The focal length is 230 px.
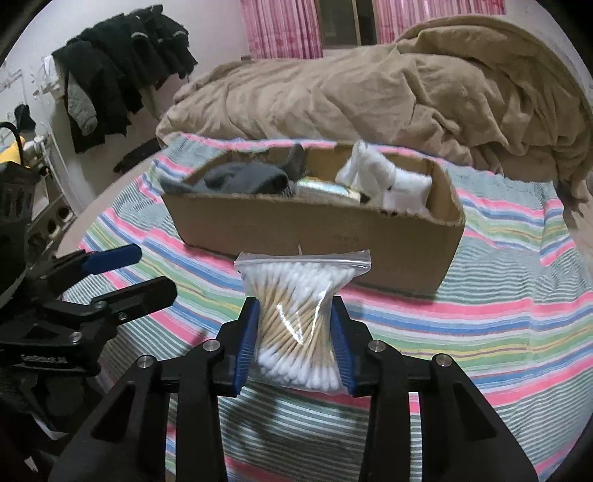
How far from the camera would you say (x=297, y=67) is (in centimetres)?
54.3

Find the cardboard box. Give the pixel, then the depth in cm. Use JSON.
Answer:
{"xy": [315, 237], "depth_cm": 15.5}

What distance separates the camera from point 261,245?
0.183 metres

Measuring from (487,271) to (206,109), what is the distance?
67.4 cm

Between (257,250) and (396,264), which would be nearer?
(396,264)

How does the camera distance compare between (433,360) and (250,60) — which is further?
(250,60)

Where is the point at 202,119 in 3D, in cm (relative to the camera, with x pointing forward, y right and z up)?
(52.9, -24.9, 34.2)

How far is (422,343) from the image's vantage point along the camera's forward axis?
136 millimetres

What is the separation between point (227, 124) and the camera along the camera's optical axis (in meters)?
0.479

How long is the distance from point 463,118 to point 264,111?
1.316ft

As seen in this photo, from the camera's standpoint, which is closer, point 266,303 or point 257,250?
point 266,303

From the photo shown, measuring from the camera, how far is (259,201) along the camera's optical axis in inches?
5.87

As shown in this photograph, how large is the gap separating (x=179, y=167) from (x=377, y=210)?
418mm

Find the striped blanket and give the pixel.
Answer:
[500,315]

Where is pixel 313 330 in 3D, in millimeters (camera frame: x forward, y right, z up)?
(99, 9, -40)

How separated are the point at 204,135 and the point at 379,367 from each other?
641 mm

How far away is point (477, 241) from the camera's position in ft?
0.611

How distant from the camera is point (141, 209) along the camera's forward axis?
0.340 m

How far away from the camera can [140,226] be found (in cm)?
30.3
